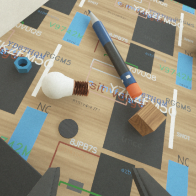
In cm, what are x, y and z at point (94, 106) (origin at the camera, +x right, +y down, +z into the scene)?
(-0.4, 1.0, 20.0)

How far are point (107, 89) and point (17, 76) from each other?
106 mm

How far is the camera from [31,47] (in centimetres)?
21.2

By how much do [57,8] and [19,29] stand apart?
2.62 inches

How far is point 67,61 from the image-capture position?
0.710ft

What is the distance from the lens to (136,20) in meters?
0.28

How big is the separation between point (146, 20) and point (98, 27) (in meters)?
0.09

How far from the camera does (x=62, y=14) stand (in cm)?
24.8

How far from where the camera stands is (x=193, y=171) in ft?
0.65

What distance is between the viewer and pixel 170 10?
315 millimetres

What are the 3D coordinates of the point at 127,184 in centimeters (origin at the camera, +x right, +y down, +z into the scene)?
(2.8, 8.4, 17.4)

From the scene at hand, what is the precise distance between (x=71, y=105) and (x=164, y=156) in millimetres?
116

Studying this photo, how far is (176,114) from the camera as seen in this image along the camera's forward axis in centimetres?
22.5

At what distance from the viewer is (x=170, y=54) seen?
0.882 ft
